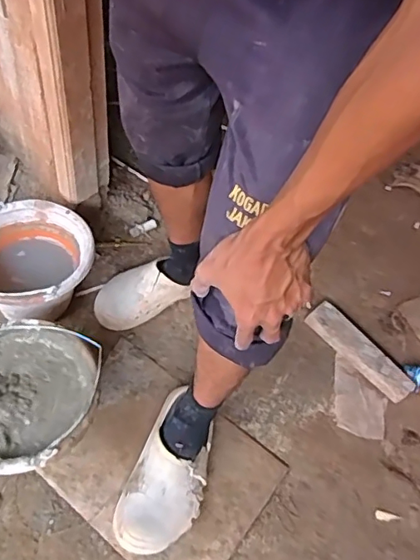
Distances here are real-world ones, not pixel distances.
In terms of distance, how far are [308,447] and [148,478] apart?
314mm

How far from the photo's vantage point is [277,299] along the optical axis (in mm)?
542

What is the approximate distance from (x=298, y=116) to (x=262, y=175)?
0.065m

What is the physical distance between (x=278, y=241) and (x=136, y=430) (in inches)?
23.83

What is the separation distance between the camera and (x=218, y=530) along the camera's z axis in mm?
900

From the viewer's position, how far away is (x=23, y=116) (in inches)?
40.27

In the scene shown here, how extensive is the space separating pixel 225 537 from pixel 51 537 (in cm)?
28.8

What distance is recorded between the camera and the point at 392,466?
3.388 ft

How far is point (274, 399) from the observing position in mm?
1050

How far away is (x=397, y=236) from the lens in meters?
1.321

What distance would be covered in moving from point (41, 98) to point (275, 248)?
2.085 feet

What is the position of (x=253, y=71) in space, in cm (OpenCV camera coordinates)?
(3.8, -20.0, 50.5)

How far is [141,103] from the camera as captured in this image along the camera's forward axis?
2.231 ft

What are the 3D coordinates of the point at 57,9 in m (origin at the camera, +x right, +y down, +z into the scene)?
(-0.230, -0.405, 0.750)

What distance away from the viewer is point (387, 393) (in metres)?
1.088

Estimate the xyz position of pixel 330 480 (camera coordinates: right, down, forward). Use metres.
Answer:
(0.206, 0.356, 0.993)

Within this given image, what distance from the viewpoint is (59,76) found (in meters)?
0.837

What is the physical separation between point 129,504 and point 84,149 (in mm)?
649
